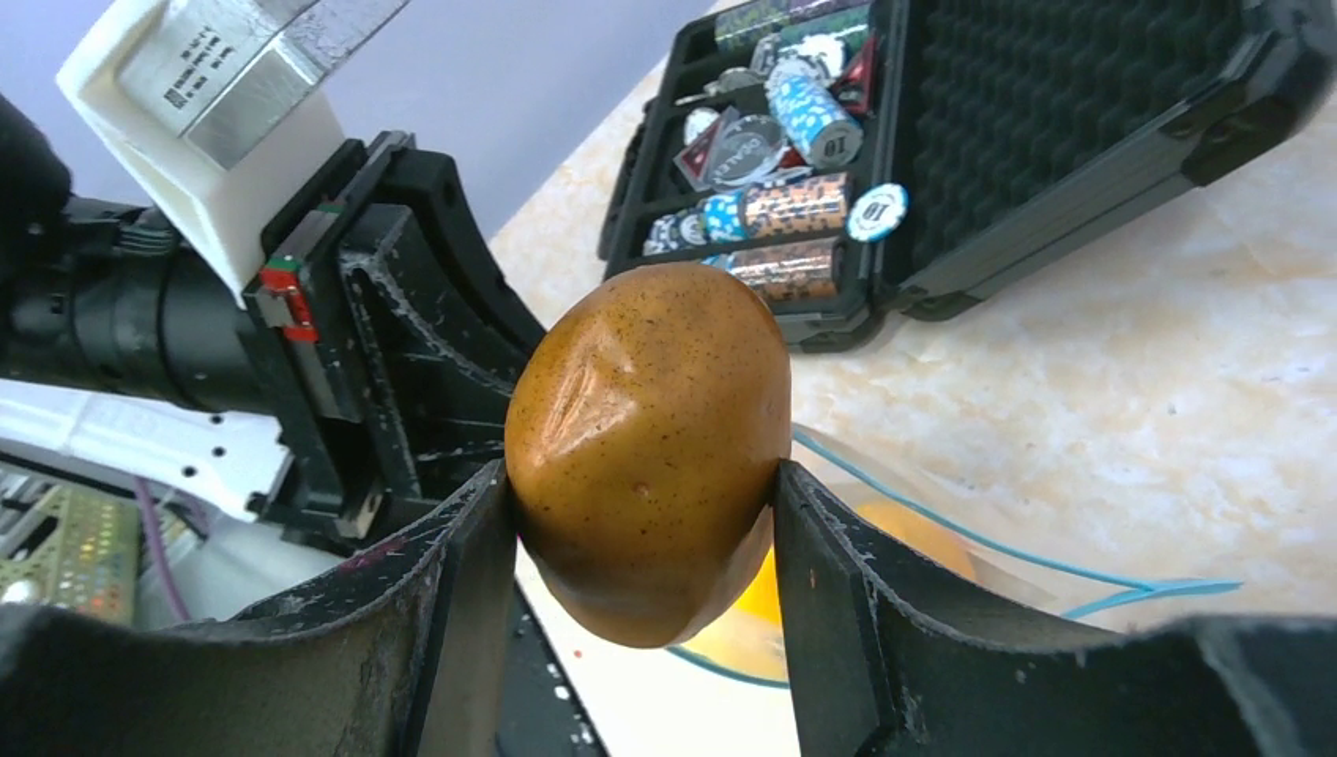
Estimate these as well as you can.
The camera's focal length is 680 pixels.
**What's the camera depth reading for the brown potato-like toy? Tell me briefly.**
From the viewpoint of this photo, the brown potato-like toy is 0.120 m away.

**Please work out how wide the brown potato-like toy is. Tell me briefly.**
From the image, the width of the brown potato-like toy is estimated at 0.056 m.

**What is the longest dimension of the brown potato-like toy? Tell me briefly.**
The longest measurement of the brown potato-like toy is around 0.083 m.

